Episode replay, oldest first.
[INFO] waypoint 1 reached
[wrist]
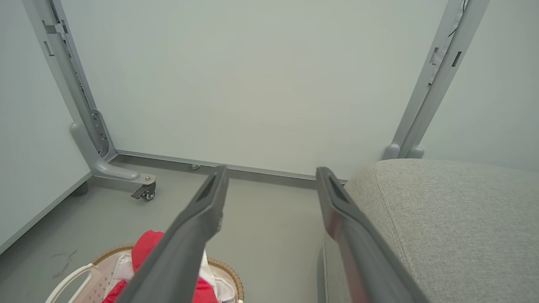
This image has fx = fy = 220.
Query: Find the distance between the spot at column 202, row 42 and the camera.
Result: From the look of it, the spot at column 202, row 42 is 57.9 cm from the camera.
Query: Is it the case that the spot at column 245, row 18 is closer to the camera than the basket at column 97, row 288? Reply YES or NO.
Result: NO
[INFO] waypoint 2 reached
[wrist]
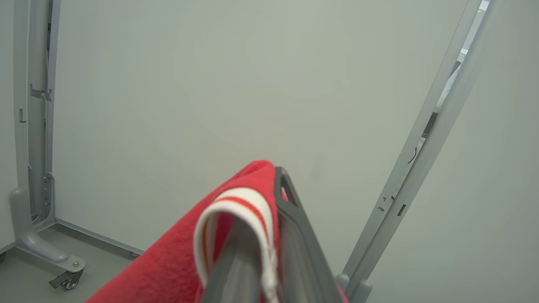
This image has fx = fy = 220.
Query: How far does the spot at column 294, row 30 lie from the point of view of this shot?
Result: The spot at column 294, row 30 is at a depth of 51.0 cm.
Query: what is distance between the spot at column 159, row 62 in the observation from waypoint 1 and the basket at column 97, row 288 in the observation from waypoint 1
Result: The straight-line distance between the spot at column 159, row 62 in the observation from waypoint 1 and the basket at column 97, row 288 in the observation from waypoint 1 is 56.4 cm.
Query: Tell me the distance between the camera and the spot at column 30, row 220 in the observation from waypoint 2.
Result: The distance between the camera and the spot at column 30, row 220 in the observation from waypoint 2 comes out to 58.0 cm.
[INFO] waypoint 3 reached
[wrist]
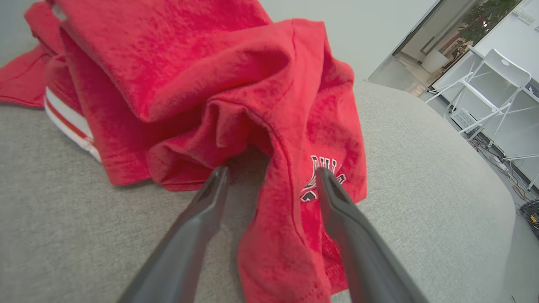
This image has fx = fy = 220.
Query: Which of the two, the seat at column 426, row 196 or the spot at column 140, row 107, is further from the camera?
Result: Between the seat at column 426, row 196 and the spot at column 140, row 107, the greater distance from the camera belongs to the seat at column 426, row 196.
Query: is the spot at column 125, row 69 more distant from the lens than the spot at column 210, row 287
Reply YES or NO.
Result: NO
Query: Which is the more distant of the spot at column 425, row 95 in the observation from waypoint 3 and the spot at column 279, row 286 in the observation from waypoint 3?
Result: Of the spot at column 425, row 95 in the observation from waypoint 3 and the spot at column 279, row 286 in the observation from waypoint 3, the more distant from the viewpoint is the spot at column 425, row 95 in the observation from waypoint 3.
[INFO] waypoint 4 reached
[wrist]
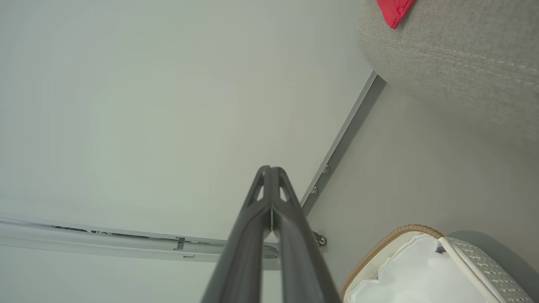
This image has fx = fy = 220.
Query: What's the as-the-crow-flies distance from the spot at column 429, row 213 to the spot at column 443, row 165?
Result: Between the spot at column 429, row 213 and the spot at column 443, row 165, the distance is 10.8 cm.
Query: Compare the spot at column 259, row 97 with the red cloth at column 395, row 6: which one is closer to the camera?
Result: Comparing how far the spot at column 259, row 97 and the red cloth at column 395, row 6 are from the camera, the nearer is the red cloth at column 395, row 6.
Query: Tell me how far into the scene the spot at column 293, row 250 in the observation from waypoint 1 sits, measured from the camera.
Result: The spot at column 293, row 250 in the observation from waypoint 1 appears at a camera distance of 60.8 cm.
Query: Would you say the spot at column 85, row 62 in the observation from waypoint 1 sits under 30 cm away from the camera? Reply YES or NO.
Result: NO
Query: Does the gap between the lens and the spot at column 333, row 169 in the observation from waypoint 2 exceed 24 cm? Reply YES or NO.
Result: YES
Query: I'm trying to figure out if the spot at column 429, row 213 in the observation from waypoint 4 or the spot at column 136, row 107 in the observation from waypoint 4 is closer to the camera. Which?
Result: Of the two, the spot at column 429, row 213 in the observation from waypoint 4 and the spot at column 136, row 107 in the observation from waypoint 4, the one nearest the camera is the spot at column 429, row 213 in the observation from waypoint 4.
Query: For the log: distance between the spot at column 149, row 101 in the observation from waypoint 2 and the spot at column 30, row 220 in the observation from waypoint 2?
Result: The distance from the spot at column 149, row 101 in the observation from waypoint 2 to the spot at column 30, row 220 in the observation from waypoint 2 is 48.9 cm.
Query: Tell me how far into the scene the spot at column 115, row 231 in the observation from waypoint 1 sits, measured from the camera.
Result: Relative to the camera, the spot at column 115, row 231 in the observation from waypoint 1 sits at a depth of 61.7 cm.
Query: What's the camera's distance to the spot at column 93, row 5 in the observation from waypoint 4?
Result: The distance from the camera to the spot at column 93, row 5 in the observation from waypoint 4 is 45.3 cm.
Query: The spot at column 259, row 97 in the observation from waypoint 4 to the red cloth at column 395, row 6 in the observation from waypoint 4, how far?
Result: The direct distance between the spot at column 259, row 97 in the observation from waypoint 4 and the red cloth at column 395, row 6 in the observation from waypoint 4 works out to 43.6 cm.
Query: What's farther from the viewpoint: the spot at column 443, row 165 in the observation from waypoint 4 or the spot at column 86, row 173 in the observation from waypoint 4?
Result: Ranking the spot at column 443, row 165 in the observation from waypoint 4 and the spot at column 86, row 173 in the observation from waypoint 4 by depth, the farther comes out as the spot at column 86, row 173 in the observation from waypoint 4.
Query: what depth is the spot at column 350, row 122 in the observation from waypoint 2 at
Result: Seen from the camera, the spot at column 350, row 122 in the observation from waypoint 2 lies at a depth of 55.5 cm.
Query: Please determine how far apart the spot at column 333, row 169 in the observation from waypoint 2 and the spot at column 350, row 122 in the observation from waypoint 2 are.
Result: A string stretched from the spot at column 333, row 169 in the observation from waypoint 2 to the spot at column 350, row 122 in the observation from waypoint 2 would measure 12.8 cm.
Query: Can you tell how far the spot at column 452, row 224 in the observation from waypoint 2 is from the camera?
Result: The distance between the camera and the spot at column 452, row 224 in the observation from waypoint 2 comes out to 58.4 cm.
